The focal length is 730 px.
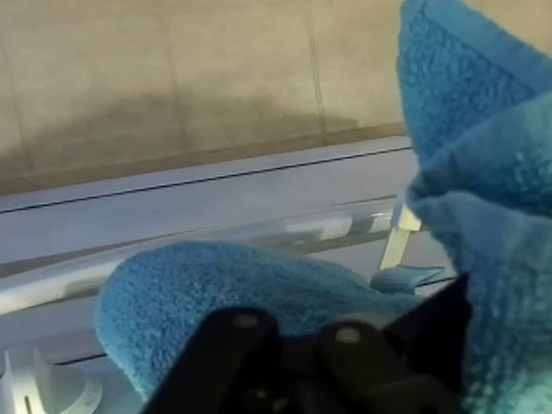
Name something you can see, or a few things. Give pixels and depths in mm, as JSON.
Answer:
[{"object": "towel", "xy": [527, 258], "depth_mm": 128}, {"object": "oven door handle", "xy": [1, 298], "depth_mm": 412}]

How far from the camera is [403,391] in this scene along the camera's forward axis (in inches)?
3.88

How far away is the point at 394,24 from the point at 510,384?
116.1cm

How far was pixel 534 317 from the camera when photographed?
13.0 centimetres

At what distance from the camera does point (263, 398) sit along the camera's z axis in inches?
4.79

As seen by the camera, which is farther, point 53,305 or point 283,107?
point 283,107

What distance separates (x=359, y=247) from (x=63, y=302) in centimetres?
20.3

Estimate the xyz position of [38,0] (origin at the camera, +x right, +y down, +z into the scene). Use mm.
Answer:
(-350, -309, 1142)

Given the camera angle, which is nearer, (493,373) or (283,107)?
(493,373)

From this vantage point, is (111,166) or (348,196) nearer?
(348,196)

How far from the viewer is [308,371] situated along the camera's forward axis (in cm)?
12.5

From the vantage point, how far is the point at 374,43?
4.036 feet

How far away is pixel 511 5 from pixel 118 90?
0.69m

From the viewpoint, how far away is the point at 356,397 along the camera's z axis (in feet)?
0.34

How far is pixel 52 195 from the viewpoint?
41.43 inches

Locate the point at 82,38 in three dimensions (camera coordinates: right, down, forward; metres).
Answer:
(-0.291, -0.259, 1.162)

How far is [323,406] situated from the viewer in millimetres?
120

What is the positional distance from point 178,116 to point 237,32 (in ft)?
0.54
